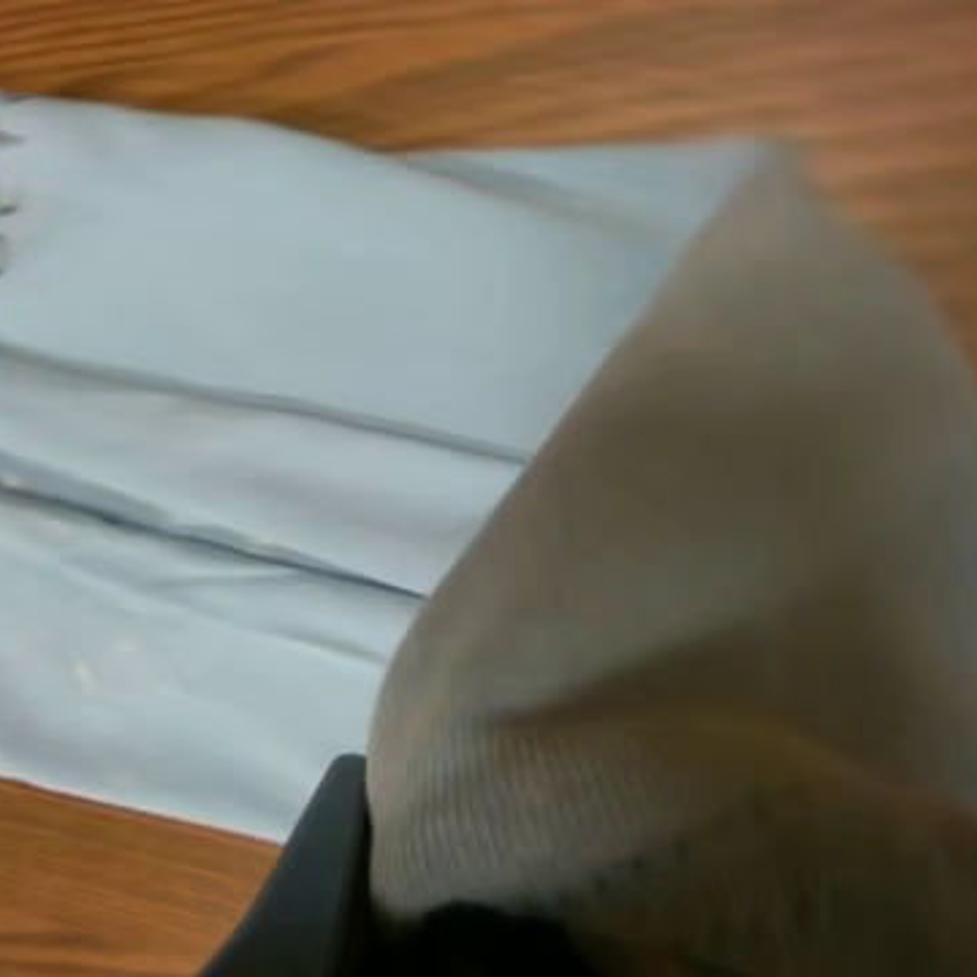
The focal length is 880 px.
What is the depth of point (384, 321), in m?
0.245
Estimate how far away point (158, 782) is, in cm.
28.5
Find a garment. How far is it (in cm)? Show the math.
Location: (55, 392)
Opposite edges: (79, 794), (153, 114)
Span in the image = √((153 - 79)² + (794 - 114)²) = 684 px
Physical span ≈ 22.0 cm
Depth = focal length × physical span / span in the image = 880 × 22.0 / 684 = 28.3 cm
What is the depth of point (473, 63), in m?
0.230
